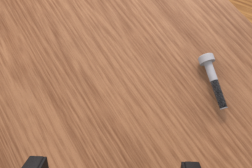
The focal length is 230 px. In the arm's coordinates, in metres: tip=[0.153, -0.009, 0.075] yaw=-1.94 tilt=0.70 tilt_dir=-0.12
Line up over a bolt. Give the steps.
Bolt: pixel (213, 78)
Spot straight below the gripper: (139, 157)
Offset right in the image ~ 0.055 m
Offset up in the image ~ 0.058 m
Image right, in the arm's axes = (cos(yaw), sin(yaw)) = (cos(-1.94), sin(-1.94)) = (-0.361, -0.933)
Image up, in the arm's axes = (-sin(yaw), cos(yaw)) = (0.933, -0.361)
Move = offset right * image right + offset up * image up = 0.055 * (-0.361, -0.933) + 0.058 * (0.933, -0.361) = (0.034, -0.072) m
New position = tip + move = (0.153, -0.009) + (0.034, -0.072) = (0.187, -0.081) m
Length of the move = sqrt(0.034**2 + (-0.072)**2) = 0.080 m
Already lined up (within 0.02 m)? 0.080 >= 0.02, so no
